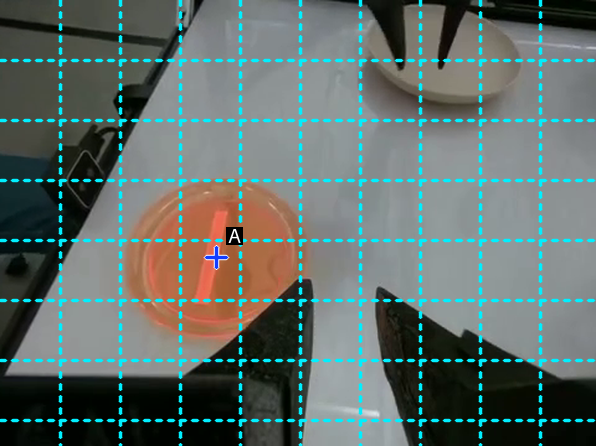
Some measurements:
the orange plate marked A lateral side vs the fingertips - Left
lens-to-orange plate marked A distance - 35.6 cm
